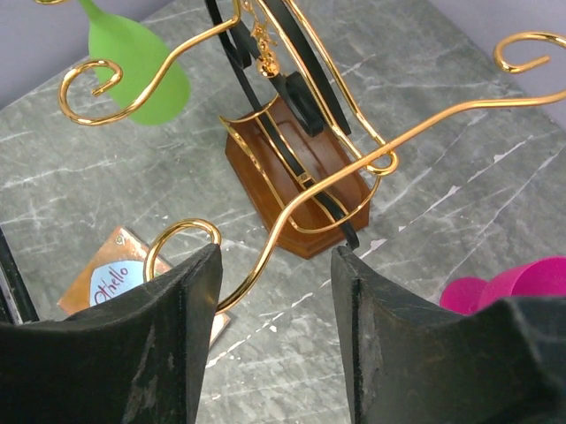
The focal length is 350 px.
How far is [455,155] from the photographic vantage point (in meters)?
0.45

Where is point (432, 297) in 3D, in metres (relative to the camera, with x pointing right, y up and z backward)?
(0.170, -0.104, -0.410)

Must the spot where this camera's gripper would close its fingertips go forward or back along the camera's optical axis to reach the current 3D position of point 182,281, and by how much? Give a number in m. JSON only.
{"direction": "back", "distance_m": 0.051}

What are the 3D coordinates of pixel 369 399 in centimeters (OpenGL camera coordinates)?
(2.0, -4.9, -8.8)

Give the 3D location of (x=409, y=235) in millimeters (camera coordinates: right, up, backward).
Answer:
(148, -32, -431)

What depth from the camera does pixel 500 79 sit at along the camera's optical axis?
46.9 cm

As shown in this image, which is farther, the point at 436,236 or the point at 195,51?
the point at 195,51

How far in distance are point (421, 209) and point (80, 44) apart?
591 mm

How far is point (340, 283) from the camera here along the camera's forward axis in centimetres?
12.8

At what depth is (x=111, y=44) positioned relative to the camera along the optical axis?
30.2 cm

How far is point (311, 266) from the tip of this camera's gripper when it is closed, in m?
0.29

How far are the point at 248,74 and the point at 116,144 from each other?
21.9 cm

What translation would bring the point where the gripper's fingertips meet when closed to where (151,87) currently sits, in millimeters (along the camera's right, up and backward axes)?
(-76, 86, -48)

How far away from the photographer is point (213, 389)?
40.9 cm

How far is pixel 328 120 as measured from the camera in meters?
0.20

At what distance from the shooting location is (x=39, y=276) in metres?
0.47

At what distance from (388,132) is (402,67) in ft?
0.34

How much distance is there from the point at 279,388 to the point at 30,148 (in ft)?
1.64

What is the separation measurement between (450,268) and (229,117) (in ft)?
1.17

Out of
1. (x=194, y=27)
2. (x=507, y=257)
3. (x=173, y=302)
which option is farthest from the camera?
(x=194, y=27)

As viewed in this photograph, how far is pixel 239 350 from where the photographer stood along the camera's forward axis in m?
0.42

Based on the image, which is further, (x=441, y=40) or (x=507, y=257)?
(x=441, y=40)

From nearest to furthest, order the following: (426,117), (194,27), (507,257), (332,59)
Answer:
(507,257) → (426,117) → (332,59) → (194,27)

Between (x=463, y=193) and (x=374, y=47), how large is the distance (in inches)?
9.65

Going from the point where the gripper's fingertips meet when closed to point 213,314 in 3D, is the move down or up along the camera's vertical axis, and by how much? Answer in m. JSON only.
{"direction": "down", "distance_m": 0.023}

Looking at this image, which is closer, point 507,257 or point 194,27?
point 507,257

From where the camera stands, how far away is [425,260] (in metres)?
0.42
